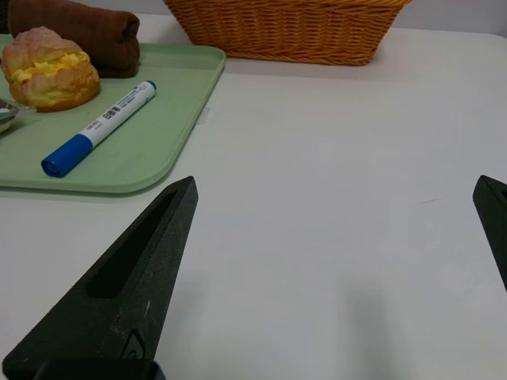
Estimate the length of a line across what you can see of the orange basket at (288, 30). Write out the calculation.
Actual span ≈ 23.6 cm
Opposite edges: (185, 32), (386, 32)
Span in pixels = 386 - 185 = 201 px
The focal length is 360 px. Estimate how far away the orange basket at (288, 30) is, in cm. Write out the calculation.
Depth = focal length × actual span / span in pixels = 360 × 23.6 / 201 = 42.3 cm
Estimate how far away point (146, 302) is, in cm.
8.0
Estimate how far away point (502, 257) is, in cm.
10.0
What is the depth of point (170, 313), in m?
0.194
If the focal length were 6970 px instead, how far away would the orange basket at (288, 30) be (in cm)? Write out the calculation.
Depth = focal length × actual span / span in pixels = 6970 × 23.6 / 201 = 818.4 cm
